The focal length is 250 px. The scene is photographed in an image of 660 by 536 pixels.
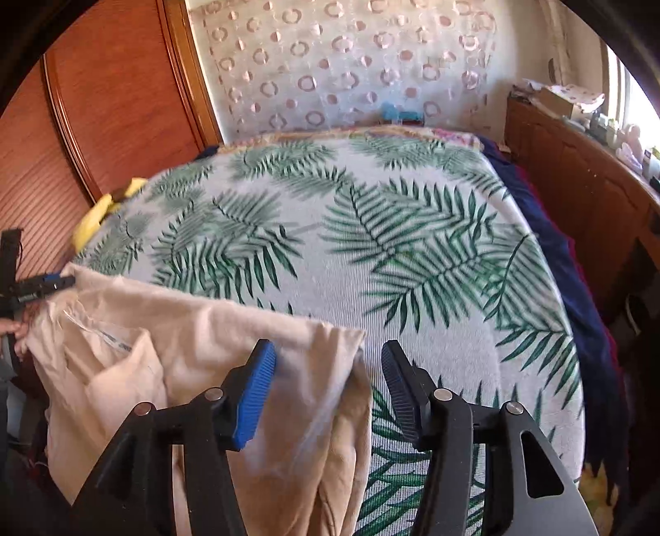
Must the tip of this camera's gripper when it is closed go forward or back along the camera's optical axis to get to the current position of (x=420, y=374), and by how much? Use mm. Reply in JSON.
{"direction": "back", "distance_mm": 41}

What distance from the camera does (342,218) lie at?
8.92 inches

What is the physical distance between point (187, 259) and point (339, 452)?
0.699 ft

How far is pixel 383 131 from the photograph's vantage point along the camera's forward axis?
1096 millimetres

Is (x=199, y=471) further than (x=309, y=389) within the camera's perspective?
No

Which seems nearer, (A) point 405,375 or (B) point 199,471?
(B) point 199,471

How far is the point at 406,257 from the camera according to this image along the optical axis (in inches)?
7.24

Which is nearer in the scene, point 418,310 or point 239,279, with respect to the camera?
point 418,310

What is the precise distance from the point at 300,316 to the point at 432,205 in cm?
16.1

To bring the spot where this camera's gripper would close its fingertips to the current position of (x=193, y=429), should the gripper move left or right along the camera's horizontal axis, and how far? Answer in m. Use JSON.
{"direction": "left", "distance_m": 0.041}

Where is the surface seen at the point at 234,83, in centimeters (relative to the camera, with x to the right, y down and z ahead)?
(-80.1, -164.8, 155.8)

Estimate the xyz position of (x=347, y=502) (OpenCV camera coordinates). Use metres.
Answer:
(0.008, 0.101, 0.085)

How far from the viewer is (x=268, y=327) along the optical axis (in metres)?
0.14

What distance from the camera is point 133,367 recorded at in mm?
119

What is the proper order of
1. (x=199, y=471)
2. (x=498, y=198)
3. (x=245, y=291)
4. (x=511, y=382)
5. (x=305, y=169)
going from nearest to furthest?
1. (x=199, y=471)
2. (x=511, y=382)
3. (x=245, y=291)
4. (x=498, y=198)
5. (x=305, y=169)

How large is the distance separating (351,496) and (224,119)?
2.53 metres

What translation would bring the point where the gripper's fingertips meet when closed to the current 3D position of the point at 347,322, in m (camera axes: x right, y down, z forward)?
(0.009, -0.012, 0.025)

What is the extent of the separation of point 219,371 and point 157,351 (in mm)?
51

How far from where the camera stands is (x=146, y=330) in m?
0.14

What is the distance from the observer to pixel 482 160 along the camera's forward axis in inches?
11.55

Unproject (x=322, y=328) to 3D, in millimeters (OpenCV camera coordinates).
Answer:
(-4, 26, 140)

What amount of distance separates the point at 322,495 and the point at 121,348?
15.9cm

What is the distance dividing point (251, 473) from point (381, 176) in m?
0.29

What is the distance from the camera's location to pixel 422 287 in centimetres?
16.3

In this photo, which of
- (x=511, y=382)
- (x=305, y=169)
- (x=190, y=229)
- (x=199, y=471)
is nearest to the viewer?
(x=199, y=471)

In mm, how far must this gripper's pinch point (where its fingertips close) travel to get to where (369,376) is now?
24

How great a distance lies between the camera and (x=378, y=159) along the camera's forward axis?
11.89 inches
